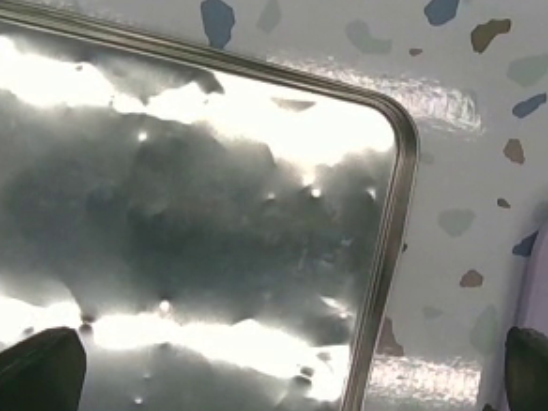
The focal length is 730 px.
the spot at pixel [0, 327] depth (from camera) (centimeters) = 27.8
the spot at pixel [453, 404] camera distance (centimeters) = 29.9
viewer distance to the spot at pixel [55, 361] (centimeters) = 13.4
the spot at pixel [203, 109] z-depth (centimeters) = 28.0
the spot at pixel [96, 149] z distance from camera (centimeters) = 27.7
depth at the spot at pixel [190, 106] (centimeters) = 28.0
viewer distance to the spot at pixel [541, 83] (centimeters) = 29.5
